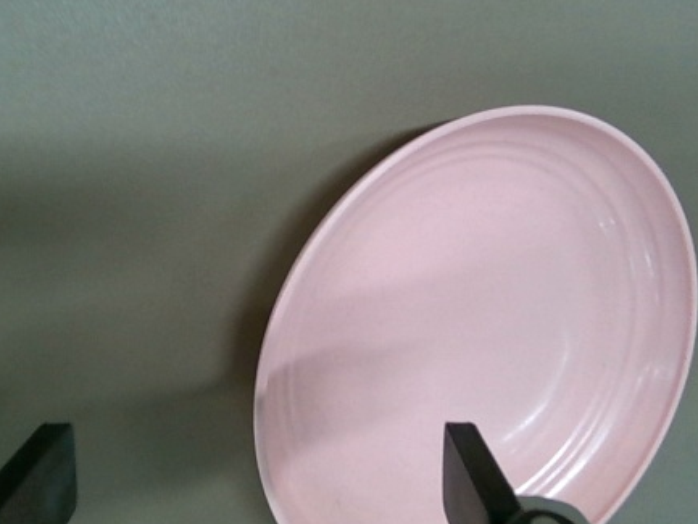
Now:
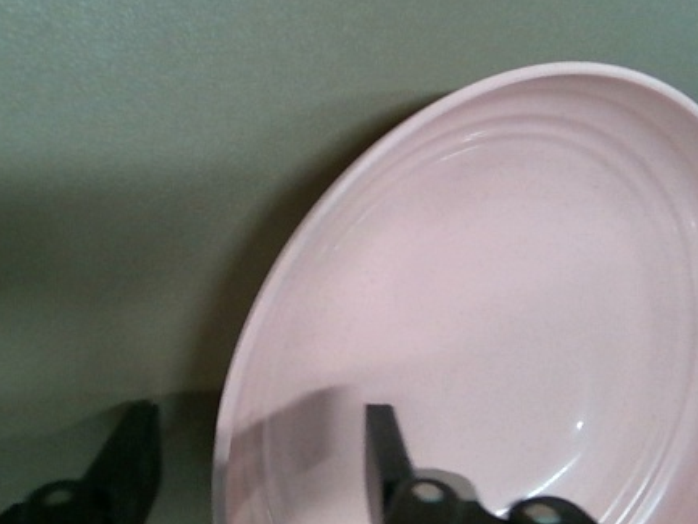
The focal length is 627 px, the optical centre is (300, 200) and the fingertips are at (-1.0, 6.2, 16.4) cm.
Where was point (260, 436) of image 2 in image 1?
[286, 376]
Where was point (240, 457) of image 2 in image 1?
[273, 389]
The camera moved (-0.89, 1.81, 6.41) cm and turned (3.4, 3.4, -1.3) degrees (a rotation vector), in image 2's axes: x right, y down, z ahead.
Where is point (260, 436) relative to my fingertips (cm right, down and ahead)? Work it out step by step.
Same point in image 1: (286, 376)
Lens distortion: small, but the shift is too small to rely on once the turn is undone
Depth by eye ≈ 16.1 cm
Right of the camera = (x − centre x) × depth ÷ focal length = (260 − 300) × 16.1 ÷ 627 = -1.0 cm
Down from the camera = (y − centre y) × depth ÷ focal length = (436 − 200) × 16.1 ÷ 627 = 6.1 cm
From the fingertips = (right, down, depth) − fingertips = (-1.0, 6.1, 16.1) − (-1.0, 6.2, 16.4) = (0.0, -0.1, -0.3) cm
Between the fingers? yes
